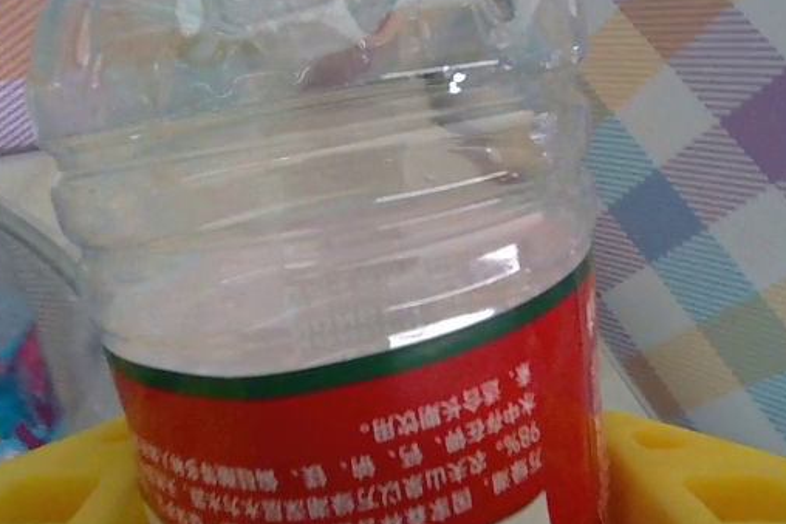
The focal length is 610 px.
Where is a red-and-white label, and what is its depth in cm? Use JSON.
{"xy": [372, 464], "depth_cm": 5.4}
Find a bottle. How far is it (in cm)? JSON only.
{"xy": [313, 122], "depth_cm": 6.8}
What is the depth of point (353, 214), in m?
0.064
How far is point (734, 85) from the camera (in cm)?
64.3
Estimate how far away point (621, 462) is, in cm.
7.5
